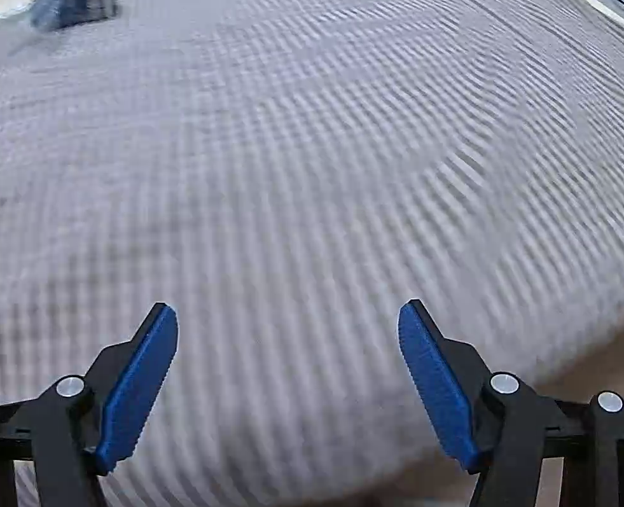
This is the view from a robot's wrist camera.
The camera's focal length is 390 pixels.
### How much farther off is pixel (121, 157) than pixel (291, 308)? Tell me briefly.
The depth of pixel (121, 157) exceeds that of pixel (291, 308) by 5 cm.

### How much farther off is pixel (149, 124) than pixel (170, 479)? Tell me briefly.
The depth of pixel (149, 124) exceeds that of pixel (170, 479) by 11 cm.

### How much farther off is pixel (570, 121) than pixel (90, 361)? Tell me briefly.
The depth of pixel (570, 121) exceeds that of pixel (90, 361) by 12 cm.

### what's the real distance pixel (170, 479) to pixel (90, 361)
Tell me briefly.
In the real scene, pixel (170, 479) and pixel (90, 361) are separated by 7 cm, point to point.

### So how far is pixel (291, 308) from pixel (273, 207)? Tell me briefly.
As the crow flies, pixel (291, 308) to pixel (273, 207) is 6 cm.

